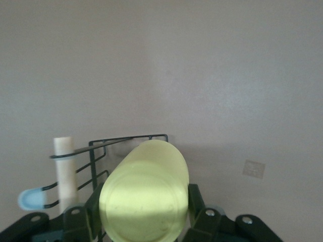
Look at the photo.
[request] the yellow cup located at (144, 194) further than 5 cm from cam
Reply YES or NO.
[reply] YES
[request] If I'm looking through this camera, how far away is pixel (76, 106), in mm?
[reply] It's roughly 338 mm from the lens.
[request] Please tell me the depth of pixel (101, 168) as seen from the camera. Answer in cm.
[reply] That's 32.9 cm.
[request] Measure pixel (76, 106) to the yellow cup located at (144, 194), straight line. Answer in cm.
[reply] Estimated: 26.6 cm.
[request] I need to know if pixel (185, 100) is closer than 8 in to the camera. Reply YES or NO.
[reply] NO
